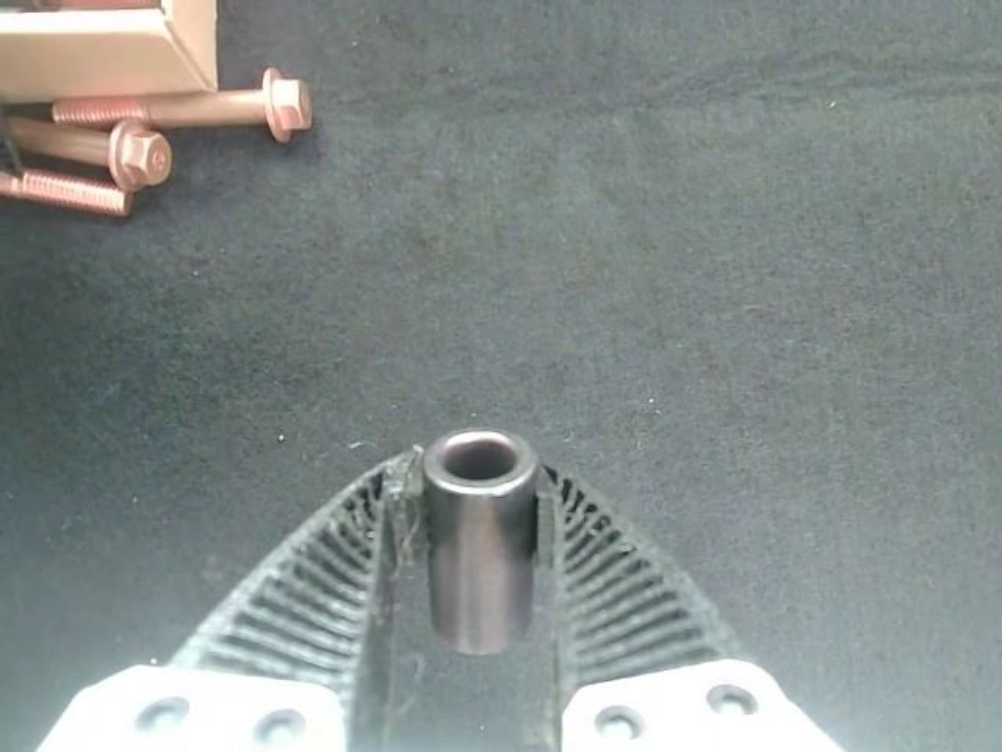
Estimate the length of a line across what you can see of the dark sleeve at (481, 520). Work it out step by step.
Actual size ≈ 4.1 cm
Edges: (481, 431), (481, 654)
Size in the image = 654 − 431 = 223 px
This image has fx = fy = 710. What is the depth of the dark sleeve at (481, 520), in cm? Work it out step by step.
Depth = focal length × actual size / size in the image = 710 × 4.1 / 223 = 13.1 cm
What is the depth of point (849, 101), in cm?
24.7
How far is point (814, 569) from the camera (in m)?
0.228
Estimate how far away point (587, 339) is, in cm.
23.1
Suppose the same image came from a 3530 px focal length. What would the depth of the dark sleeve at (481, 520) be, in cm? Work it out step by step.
Depth = focal length × actual size / size in the image = 3530 × 4.1 / 223 = 64.9 cm
